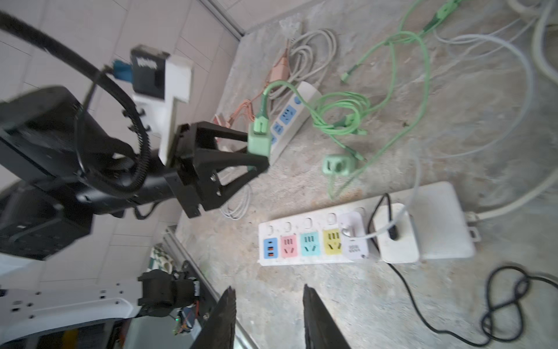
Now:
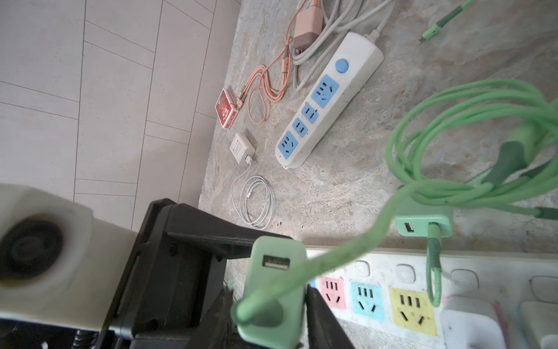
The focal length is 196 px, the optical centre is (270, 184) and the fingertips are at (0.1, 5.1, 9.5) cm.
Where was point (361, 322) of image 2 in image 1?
[306, 260]
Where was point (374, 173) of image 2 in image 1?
[317, 165]
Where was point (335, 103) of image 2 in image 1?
[294, 122]
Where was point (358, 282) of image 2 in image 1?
[305, 233]
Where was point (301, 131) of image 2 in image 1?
[272, 140]
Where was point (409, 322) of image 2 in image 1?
[333, 249]
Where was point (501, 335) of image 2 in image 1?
[360, 217]
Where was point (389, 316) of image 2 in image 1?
[322, 249]
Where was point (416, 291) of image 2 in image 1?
[336, 228]
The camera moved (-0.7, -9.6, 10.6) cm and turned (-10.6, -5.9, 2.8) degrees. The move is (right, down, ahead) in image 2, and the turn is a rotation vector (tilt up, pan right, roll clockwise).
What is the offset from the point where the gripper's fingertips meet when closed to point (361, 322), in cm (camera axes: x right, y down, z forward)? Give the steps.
In image 1: (306, 260)
Lens distortion: small
With the camera's turn undone = (306, 260) rotated by (10.6, 5.9, -2.8) degrees = (328, 220)
Shift in y = 220 - 322 = -102 px
Pixels from centre = 220 - 184 = 36 px
Depth = (focal length × move down - pixels from centre × move ahead) / shift = (196 × (-9.6) - 36 × 10.6) / (-102) = (-1881.6 - 381.6) / (-102) = -2263.2 / (-102) = 22.2 cm
Right of the camera ≈ 10.4 cm
Down from the camera ≈ 14.5 cm
From the fingertips = (right, down, depth) - fingertips = (10.4, 14.5, 22.2) - (0.1, 5.1, 9.5) = (10.3, 9.4, 12.7) cm
Between the fingers? no
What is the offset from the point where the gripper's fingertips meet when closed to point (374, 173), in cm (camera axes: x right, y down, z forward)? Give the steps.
In image 1: (317, 165)
Lens distortion: small
With the camera's turn undone = (317, 165) rotated by (10.6, 5.9, -2.8) degrees = (339, 123)
Shift in y = 123 - 173 = -50 px
Pixels from centre = 123 - 184 = -61 px
Depth = (focal length × move down - pixels from centre × move ahead) / shift = (196 × (-9.6) - (-61) × 10.6) / (-50) = (-1881.6 - (-646.6)) / (-50) = -1235 / (-50) = 24.7 cm
Right of the camera = (x - centre x) × depth / focal length = (374 - 270) × 24.7 / 196 = 13.1 cm
Down from the camera = (y - centre y) × depth / focal length = (173 - 184) × 24.7 / 196 = -1.4 cm
From the fingertips = (right, down, depth) - fingertips = (13.1, -1.4, 24.7) - (0.1, 5.1, 9.5) = (13.0, -6.5, 15.2) cm
Between the fingers? no
